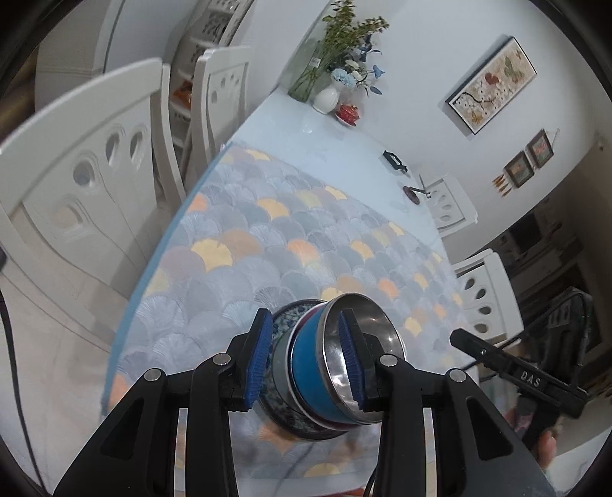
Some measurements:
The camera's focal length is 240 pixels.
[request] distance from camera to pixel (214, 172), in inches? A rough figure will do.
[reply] 14 inches.
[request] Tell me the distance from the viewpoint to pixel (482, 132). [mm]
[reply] 875 millimetres.
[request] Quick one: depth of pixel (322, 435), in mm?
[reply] 204 millimetres.
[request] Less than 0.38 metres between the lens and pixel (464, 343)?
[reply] Yes.
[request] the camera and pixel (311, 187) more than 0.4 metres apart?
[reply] Yes.
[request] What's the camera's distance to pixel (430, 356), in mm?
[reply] 397 millimetres.
